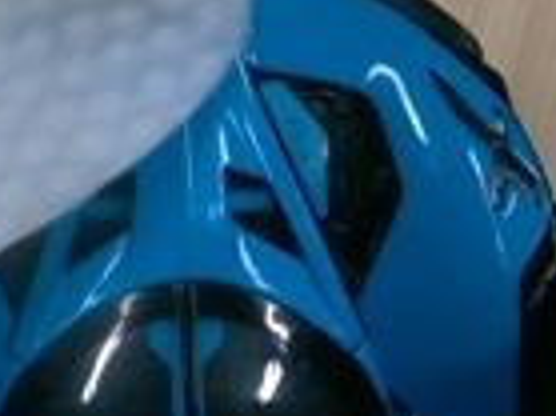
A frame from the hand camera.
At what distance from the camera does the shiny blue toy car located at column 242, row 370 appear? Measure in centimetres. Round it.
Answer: 7 centimetres
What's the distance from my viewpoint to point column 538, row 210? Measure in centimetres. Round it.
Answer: 8 centimetres
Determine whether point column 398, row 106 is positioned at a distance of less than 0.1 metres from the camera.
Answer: yes
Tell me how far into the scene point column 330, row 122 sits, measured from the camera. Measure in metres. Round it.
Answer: 0.08 metres
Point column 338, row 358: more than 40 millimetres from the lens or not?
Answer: yes
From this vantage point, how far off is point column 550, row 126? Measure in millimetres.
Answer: 253 millimetres
